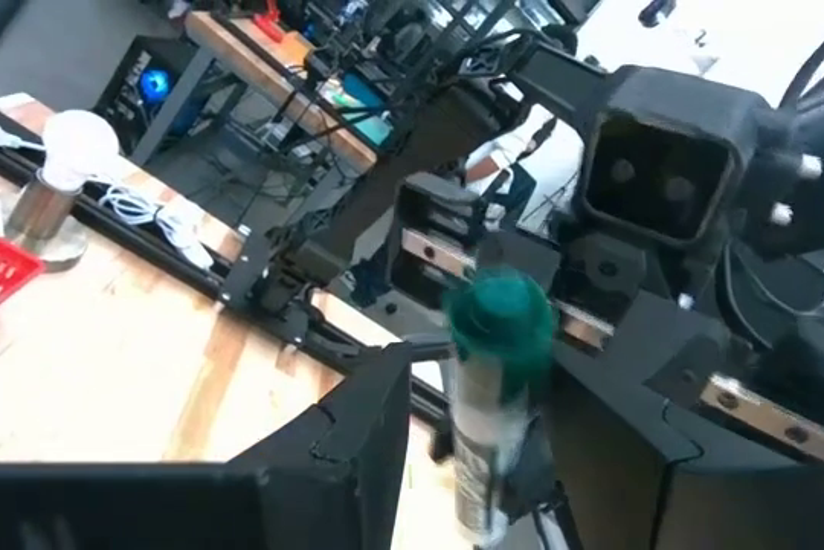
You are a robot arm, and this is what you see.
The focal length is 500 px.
Right now, the green-capped marker at (499, 310) is three centimetres from the gripper tips.
